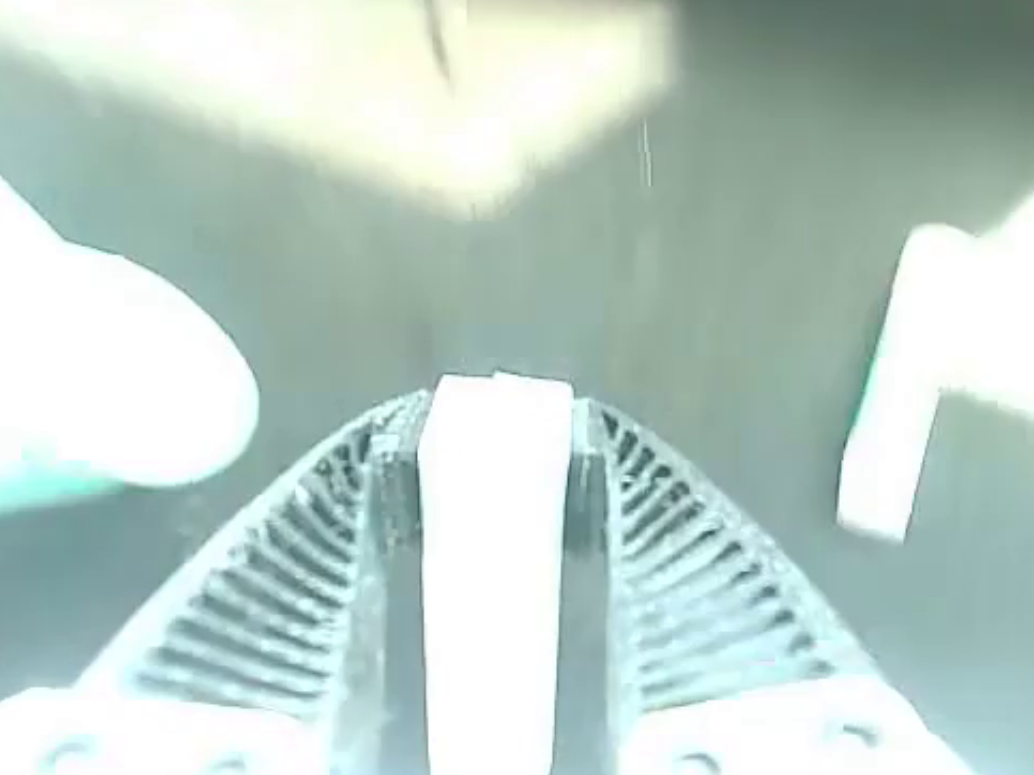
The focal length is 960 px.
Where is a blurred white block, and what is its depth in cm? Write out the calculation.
Location: (932, 388)
Edge pixels: (864, 531), (952, 229)
Size in pixels = √((952 - 864)² + (531 - 229)²) = 315 px
Actual size ≈ 10.4 cm
Distance = focal length · actual size / size in pixels = 960 · 10.4 / 315 = 31.7 cm
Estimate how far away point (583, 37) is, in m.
0.329
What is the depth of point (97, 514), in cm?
27.7
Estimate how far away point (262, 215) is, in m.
0.310
